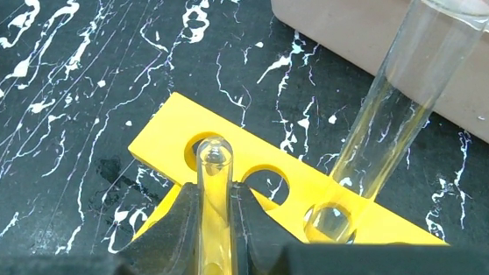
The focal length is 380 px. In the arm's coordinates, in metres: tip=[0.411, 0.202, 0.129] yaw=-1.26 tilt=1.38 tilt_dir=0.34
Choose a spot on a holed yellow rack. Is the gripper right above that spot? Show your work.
Holed yellow rack: pixel (170, 134)
Spot straight below the gripper: (202, 187)
Offset right in the image ≈ -0.019 m
Offset up in the image ≈ 0.036 m
Image right, in the arm's axes = (cos(yaw), sin(yaw)) = (cos(-1.26), sin(-1.26)) = (0.306, -0.952)
Image up, in the arm's axes = (-sin(yaw), cos(yaw)) = (0.952, 0.306)
Move = offset right × image right + offset up × image up = -0.019 × (0.306, -0.952) + 0.036 × (0.952, 0.306) = (0.028, 0.029) m
Target = tip + move = (0.411, 0.202) + (0.028, 0.029) = (0.439, 0.231) m
Length of the move = √(0.028² + 0.029²) = 0.040 m
Lined up (within 0.02 m)? 0.040 ≥ 0.02, so no
